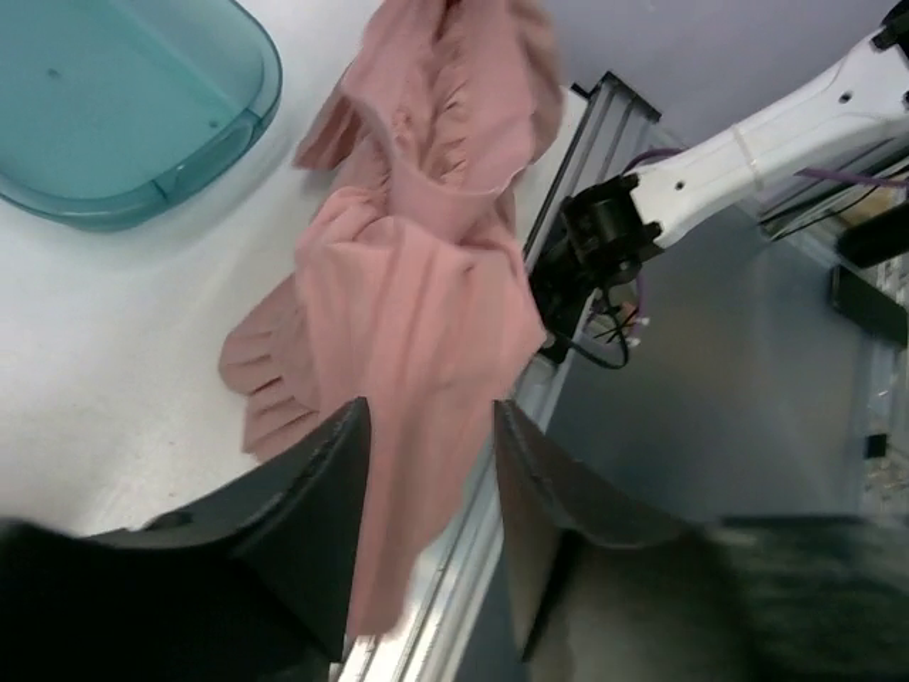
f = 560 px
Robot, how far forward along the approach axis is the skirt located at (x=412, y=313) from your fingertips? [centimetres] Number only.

9.2

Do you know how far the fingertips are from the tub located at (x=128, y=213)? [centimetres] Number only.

35.7

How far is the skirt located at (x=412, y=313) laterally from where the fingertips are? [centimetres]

1.4 left

